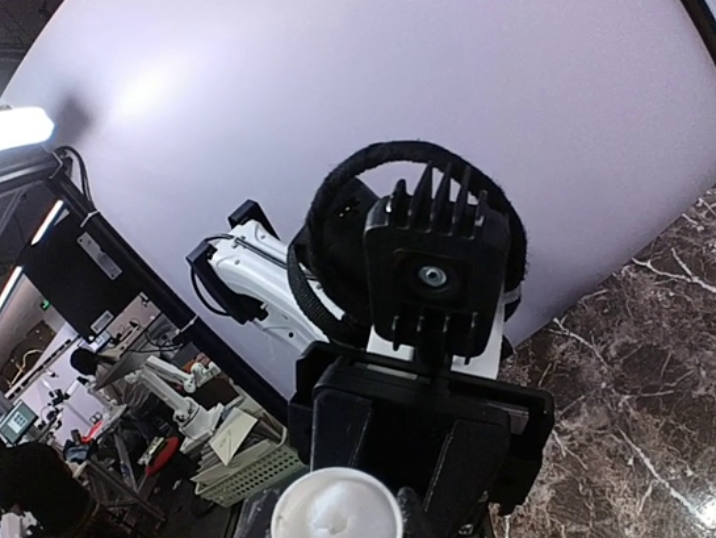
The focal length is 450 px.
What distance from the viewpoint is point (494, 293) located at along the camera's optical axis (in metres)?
0.114

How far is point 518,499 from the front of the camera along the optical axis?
16.3cm

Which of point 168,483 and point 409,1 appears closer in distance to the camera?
point 409,1

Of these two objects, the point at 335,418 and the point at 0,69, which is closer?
the point at 335,418

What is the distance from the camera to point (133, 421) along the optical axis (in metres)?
3.131

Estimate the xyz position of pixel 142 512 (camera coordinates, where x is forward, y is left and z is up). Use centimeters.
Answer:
(280.3, 162.2, -184.6)

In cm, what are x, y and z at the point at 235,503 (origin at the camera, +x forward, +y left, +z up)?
(87.5, 26.5, -51.5)

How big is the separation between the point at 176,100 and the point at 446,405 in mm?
631

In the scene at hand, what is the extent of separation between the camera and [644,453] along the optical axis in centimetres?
38.0

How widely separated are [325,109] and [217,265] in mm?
307

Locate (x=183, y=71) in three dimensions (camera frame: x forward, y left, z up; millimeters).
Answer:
(596, 258, 297)

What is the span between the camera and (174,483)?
3.304m

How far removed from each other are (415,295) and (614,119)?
653mm

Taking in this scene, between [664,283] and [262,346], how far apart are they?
64.6 centimetres

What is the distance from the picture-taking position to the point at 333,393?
0.152 m

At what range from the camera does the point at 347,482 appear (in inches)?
2.84

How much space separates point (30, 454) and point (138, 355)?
1.763 m

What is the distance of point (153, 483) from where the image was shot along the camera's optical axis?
3.226m

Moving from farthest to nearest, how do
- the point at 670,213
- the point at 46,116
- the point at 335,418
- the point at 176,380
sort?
the point at 176,380 → the point at 670,213 → the point at 46,116 → the point at 335,418

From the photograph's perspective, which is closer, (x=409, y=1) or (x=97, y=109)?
(x=409, y=1)

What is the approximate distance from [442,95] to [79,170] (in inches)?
23.49

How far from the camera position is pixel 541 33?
1.840 feet

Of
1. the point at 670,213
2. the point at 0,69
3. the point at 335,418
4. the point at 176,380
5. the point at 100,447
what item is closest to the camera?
the point at 335,418
